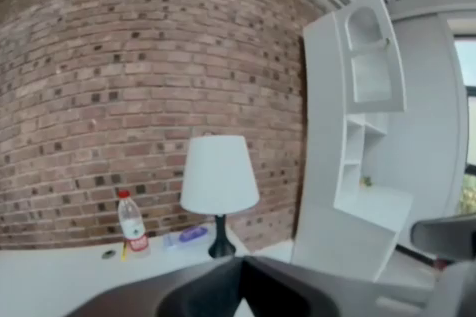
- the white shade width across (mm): 167
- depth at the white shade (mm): 326
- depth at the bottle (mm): 374
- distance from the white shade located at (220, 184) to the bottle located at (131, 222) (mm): 299
